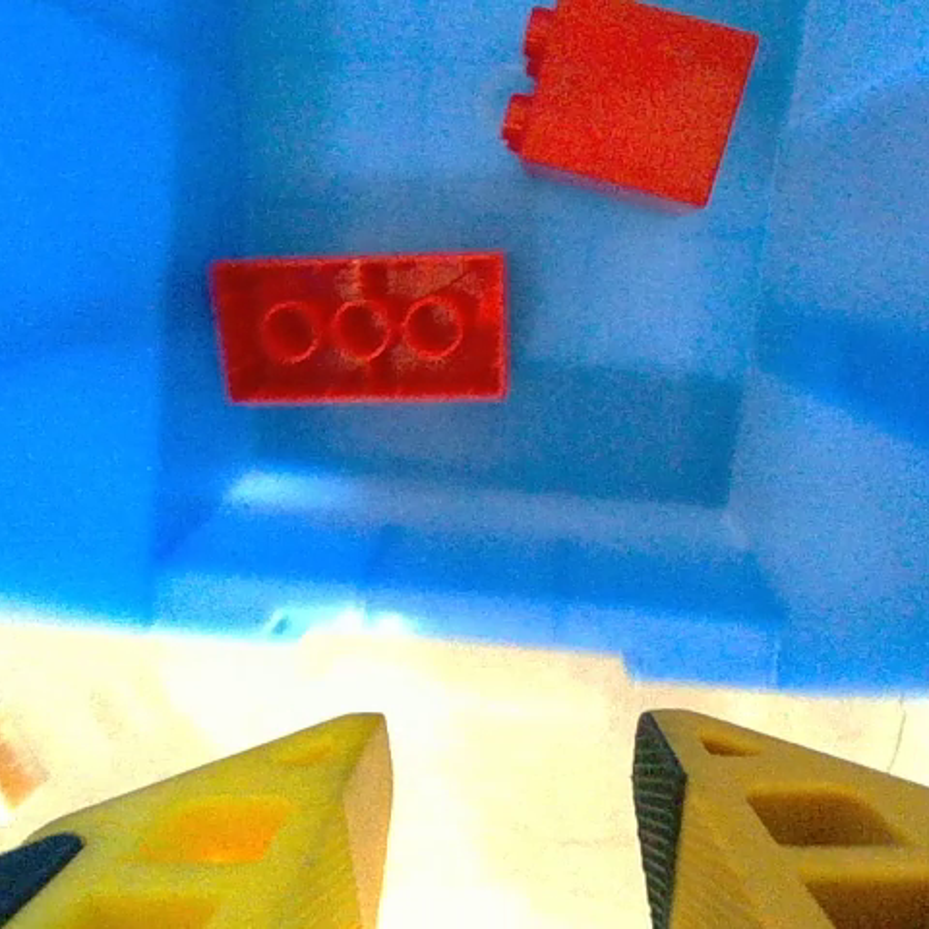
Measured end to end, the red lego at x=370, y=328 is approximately 6 centimetres.
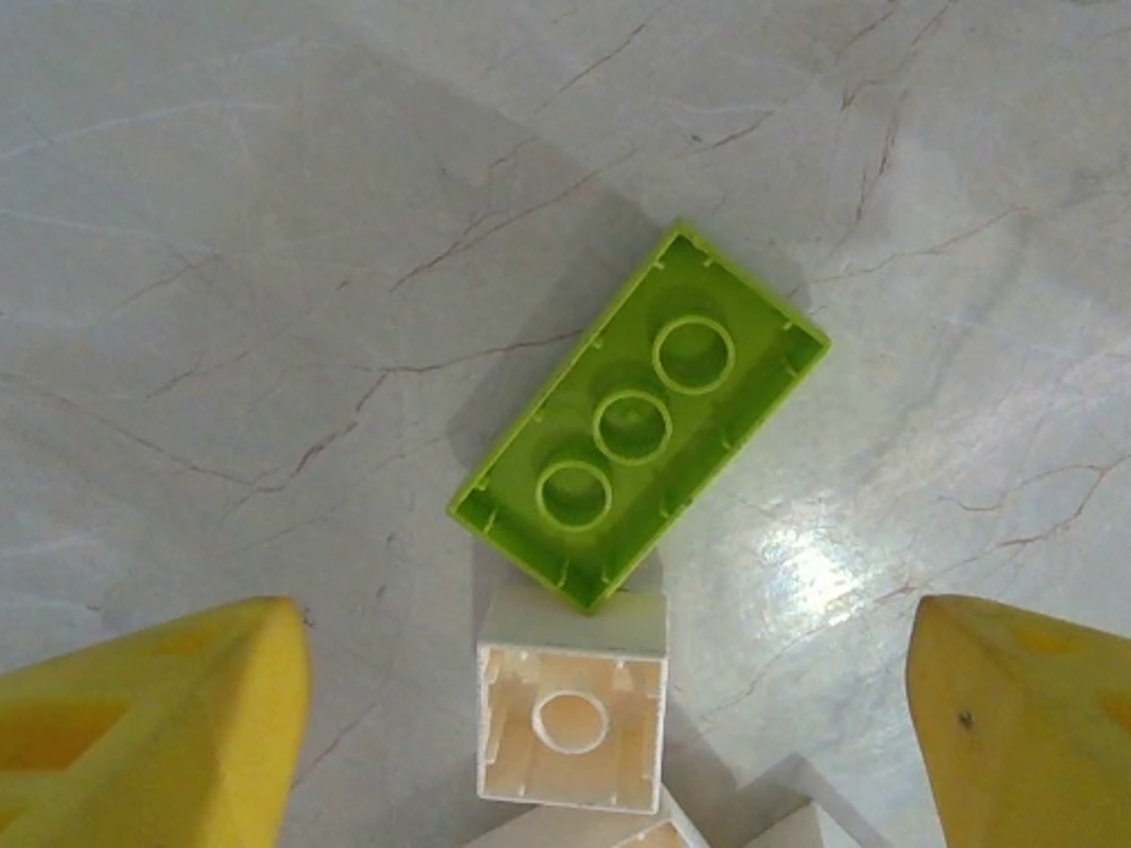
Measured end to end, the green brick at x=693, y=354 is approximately 6 centimetres.
